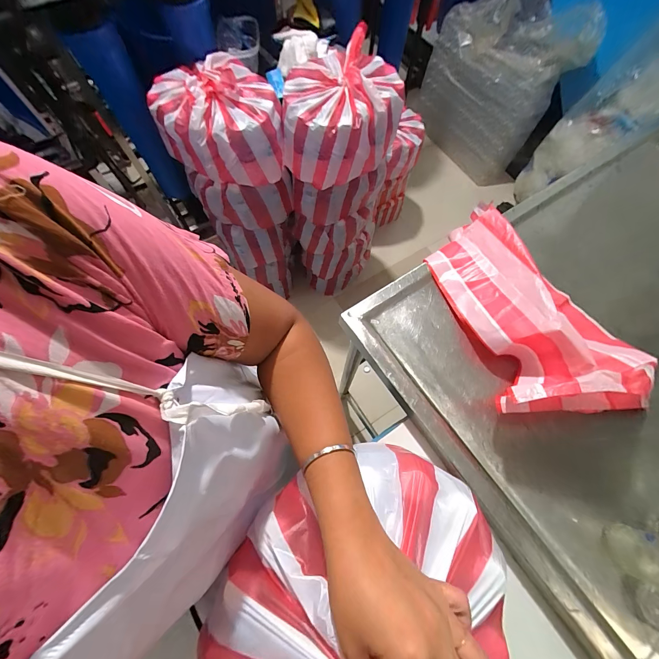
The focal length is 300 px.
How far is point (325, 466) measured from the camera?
0.264 metres

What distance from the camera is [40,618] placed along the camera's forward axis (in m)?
0.154

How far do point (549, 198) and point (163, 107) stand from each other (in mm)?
981

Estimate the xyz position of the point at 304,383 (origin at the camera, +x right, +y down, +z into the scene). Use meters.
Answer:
(-0.024, 0.053, 0.299)

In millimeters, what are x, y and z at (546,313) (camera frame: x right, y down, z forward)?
(322, -24, 448)

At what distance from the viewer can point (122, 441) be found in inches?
6.74

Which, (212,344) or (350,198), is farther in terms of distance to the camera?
(350,198)

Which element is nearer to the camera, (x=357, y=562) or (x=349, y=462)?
(x=357, y=562)

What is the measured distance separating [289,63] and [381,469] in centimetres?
110.6

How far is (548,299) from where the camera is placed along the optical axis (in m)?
0.458

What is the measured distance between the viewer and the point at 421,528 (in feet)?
0.964

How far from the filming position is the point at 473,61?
4.905 feet

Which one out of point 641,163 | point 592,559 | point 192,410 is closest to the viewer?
point 192,410

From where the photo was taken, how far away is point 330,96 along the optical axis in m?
0.772

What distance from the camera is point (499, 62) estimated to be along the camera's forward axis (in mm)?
1443

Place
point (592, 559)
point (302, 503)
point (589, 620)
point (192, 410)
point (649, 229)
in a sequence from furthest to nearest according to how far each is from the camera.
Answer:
point (649, 229) → point (592, 559) → point (589, 620) → point (302, 503) → point (192, 410)

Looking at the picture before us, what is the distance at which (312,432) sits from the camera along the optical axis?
28.4 centimetres

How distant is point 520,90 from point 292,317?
1957mm

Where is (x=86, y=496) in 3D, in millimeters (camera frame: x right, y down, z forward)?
(-131, 90, 163)

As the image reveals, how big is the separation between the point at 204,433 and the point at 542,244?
69.1 centimetres

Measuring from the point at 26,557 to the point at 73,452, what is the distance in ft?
0.158

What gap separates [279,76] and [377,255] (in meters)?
0.914

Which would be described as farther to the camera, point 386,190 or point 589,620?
point 386,190
